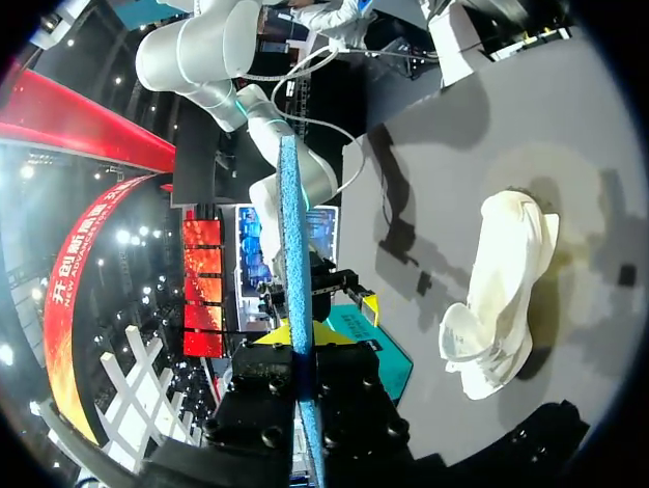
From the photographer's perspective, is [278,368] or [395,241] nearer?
[278,368]

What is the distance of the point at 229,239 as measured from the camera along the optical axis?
6081 millimetres

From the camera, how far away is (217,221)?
591.8cm

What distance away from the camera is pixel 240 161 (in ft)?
7.468

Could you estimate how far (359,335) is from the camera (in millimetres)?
565

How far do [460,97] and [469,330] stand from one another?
38.8 cm

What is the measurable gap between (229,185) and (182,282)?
17.100 feet

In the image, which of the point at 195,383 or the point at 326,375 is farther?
the point at 195,383

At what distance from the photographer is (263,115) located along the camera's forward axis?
0.377 m

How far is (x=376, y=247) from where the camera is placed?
25.75 inches

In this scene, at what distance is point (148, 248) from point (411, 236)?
6542 millimetres

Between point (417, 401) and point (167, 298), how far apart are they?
24.412ft

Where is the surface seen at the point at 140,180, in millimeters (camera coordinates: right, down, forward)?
(-4381, -1527, 3714)

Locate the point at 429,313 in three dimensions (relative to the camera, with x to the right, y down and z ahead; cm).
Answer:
(22.2, 14.4, 40.7)

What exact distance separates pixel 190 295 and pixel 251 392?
7.328 meters

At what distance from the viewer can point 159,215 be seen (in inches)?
196.07

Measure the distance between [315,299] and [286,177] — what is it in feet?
0.889

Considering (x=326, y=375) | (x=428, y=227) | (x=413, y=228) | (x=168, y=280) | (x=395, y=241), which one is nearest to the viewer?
(x=326, y=375)

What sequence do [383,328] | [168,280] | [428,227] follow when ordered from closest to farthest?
[428,227]
[383,328]
[168,280]

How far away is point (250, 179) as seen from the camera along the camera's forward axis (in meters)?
2.321

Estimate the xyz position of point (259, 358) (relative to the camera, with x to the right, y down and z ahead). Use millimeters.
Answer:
(-27, 49, 82)

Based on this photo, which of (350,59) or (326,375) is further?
(350,59)

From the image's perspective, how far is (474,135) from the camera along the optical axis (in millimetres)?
277
